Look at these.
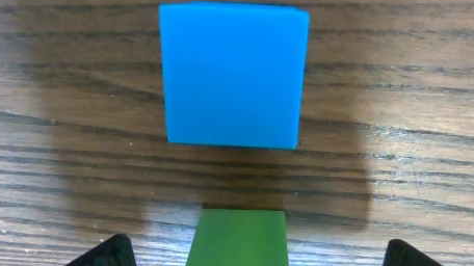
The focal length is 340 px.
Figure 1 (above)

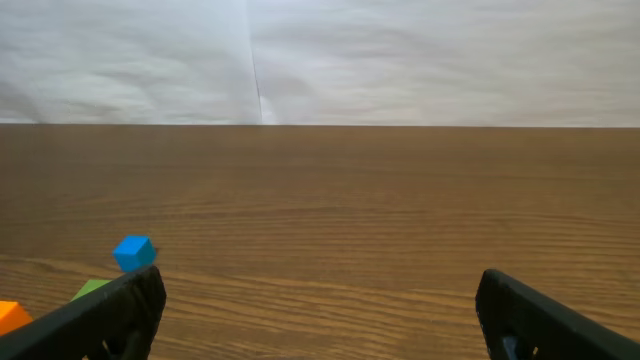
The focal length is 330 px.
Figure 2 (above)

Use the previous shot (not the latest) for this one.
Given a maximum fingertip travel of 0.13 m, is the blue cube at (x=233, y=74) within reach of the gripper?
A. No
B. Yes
B
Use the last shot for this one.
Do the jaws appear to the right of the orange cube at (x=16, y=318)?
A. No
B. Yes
B
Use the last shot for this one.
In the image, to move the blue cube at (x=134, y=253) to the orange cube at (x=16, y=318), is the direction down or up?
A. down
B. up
A
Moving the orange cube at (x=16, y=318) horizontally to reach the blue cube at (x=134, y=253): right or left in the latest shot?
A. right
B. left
A
